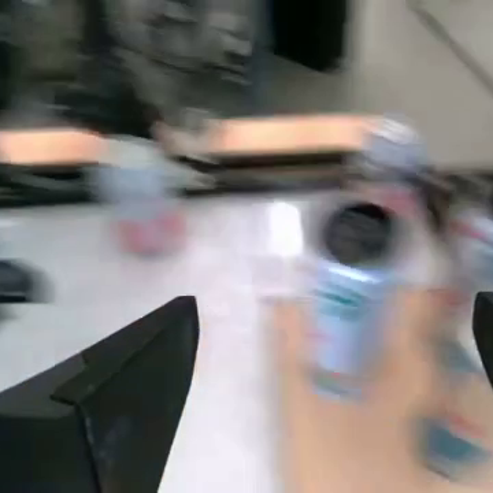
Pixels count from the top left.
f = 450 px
From the camera, how far is the can at x=358, y=232 in centimeters? Round it. Reply in plain English.
I'd estimate 25 cm.
Tell me if the can at x=358, y=232 would slide into a 9 cm opening without touching the sides. (yes/no)
yes
